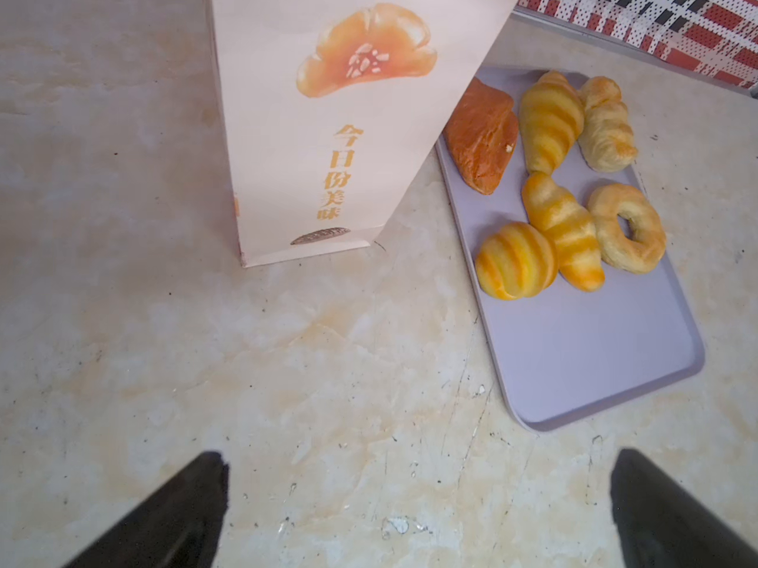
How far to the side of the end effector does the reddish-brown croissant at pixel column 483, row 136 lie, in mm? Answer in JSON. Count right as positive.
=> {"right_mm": 70}
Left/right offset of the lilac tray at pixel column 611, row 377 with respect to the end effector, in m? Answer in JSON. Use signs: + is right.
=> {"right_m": 0.199}
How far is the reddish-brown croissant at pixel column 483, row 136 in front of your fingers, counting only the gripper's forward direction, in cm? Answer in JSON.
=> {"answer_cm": 34.3}
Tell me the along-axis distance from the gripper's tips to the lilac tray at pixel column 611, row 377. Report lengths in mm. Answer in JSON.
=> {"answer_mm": 242}
